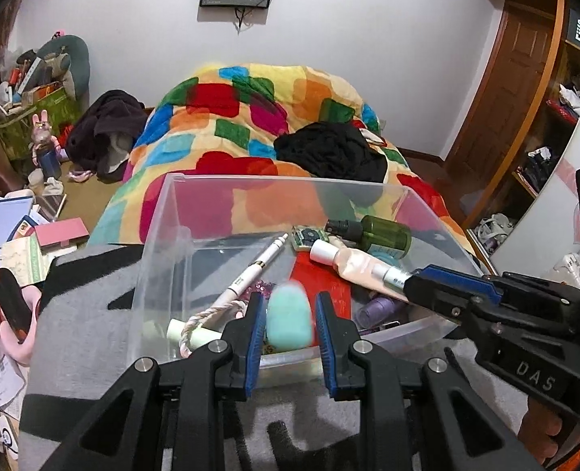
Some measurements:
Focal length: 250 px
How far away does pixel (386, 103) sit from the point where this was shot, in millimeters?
approximately 1658 millimeters
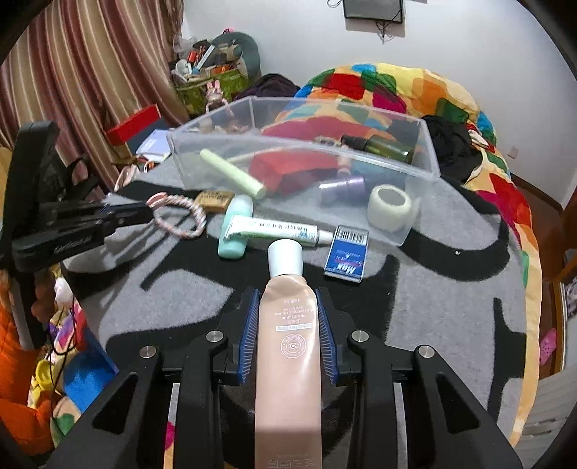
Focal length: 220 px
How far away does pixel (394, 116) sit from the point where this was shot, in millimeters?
approximately 218 millimeters
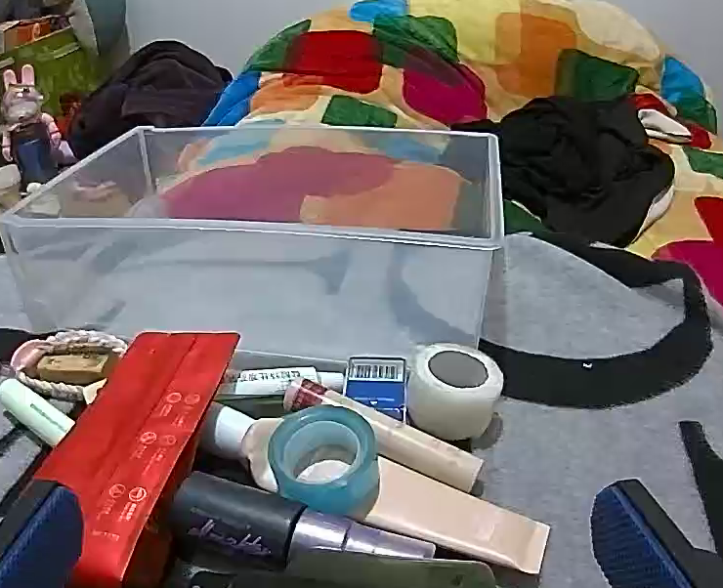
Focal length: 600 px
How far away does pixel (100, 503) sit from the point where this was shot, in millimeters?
approximately 179 millimeters
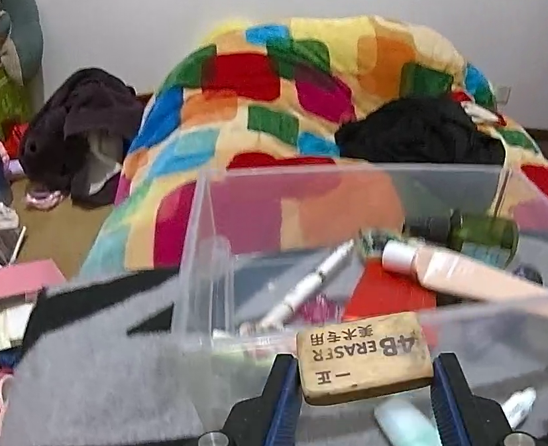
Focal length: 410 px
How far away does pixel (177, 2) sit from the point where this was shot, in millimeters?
approximately 1478 millimeters
